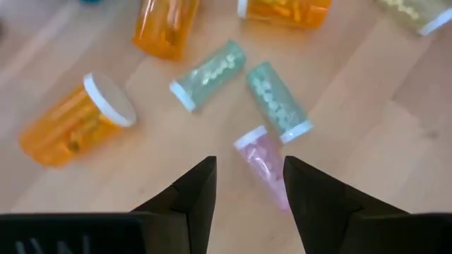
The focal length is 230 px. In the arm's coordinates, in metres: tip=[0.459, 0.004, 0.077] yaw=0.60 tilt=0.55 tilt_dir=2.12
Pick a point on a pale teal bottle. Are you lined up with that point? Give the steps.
Pale teal bottle: pixel (196, 85)
Spot straight below the gripper: (237, 171)
Gap right in the picture ≈ -0.033 m
Gap up in the picture ≈ 0.064 m
Picture right, in the arm's axes = (cos(yaw), sin(yaw)) = (cos(0.60), sin(0.60)) = (0.825, 0.565)
Picture up, in the arm's axes = (-sin(yaw), cos(yaw)) = (-0.565, 0.825)
Move = gap right · picture right + gap up · picture up = -0.033 · (0.825, 0.565) + 0.064 · (-0.565, 0.825) = (-0.063, 0.034) m
New position = tip + move = (0.459, 0.004) + (-0.063, 0.034) = (0.396, 0.038) m
Length of the move = √((-0.063)² + 0.034²) = 0.072 m
Lined up (within 0.02 m)? 0.072 ≥ 0.02, so no
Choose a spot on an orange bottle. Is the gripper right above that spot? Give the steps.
Orange bottle: pixel (167, 15)
Spot straight below the gripper: (237, 171)
Gap right in the picture ≈ -0.054 m
Gap up in the picture ≈ 0.114 m
Picture right, in the arm's axes = (cos(yaw), sin(yaw)) = (cos(0.60), sin(0.60)) = (0.825, 0.565)
Picture up, in the arm's axes = (-sin(yaw), cos(yaw)) = (-0.565, 0.825)
Move = gap right · picture right + gap up · picture up = -0.054 · (0.825, 0.565) + 0.114 · (-0.565, 0.825) = (-0.109, 0.064) m
New position = tip + move = (0.459, 0.004) + (-0.109, 0.064) = (0.350, 0.068) m
Length of the move = √((-0.109)² + 0.064²) = 0.126 m
Lined up (within 0.02 m)? 0.126 ≥ 0.02, so no
